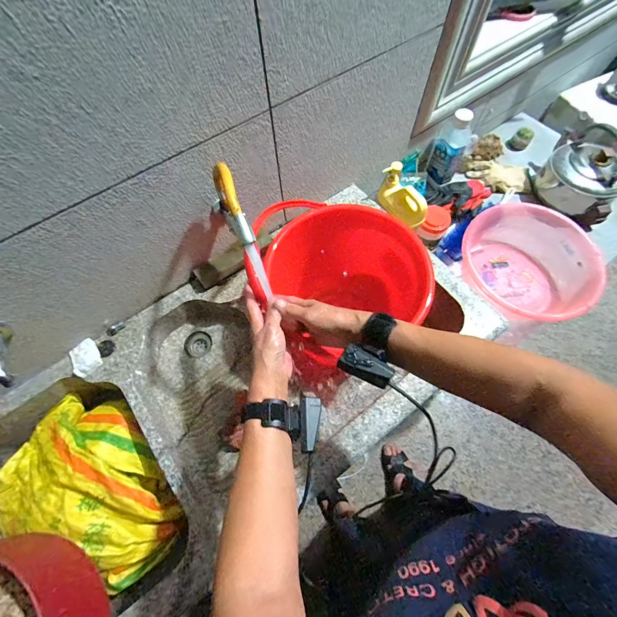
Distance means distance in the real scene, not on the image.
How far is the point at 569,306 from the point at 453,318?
1.397 ft

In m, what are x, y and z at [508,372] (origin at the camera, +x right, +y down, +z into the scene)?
(0.207, 0.066, 0.322)

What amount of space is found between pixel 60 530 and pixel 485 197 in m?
1.315

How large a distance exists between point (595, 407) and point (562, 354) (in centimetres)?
140.5

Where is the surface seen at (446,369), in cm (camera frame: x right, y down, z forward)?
(16.3, 7.3, 36.9)

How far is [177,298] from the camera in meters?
0.725

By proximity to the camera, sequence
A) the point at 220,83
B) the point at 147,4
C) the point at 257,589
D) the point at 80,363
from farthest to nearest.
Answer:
the point at 80,363 → the point at 220,83 → the point at 147,4 → the point at 257,589

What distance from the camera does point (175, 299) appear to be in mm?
725

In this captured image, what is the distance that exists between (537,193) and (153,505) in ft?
4.458

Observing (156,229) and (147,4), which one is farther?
(156,229)

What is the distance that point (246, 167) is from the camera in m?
0.606

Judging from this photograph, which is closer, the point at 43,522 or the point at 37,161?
the point at 37,161

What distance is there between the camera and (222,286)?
0.736m

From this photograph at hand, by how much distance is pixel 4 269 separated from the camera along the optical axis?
0.475 metres

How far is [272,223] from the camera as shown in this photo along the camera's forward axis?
776mm

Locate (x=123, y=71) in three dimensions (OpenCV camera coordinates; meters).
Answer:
(-0.231, -0.297, 0.389)

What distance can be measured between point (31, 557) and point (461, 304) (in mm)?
875

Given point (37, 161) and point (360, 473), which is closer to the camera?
point (37, 161)

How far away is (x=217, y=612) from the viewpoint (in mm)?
266

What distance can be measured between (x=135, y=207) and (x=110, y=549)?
0.615 m

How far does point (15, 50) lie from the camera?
1.061 feet

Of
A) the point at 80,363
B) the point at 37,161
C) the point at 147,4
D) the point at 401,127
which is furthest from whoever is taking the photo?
the point at 401,127

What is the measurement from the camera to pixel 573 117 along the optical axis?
1245 millimetres
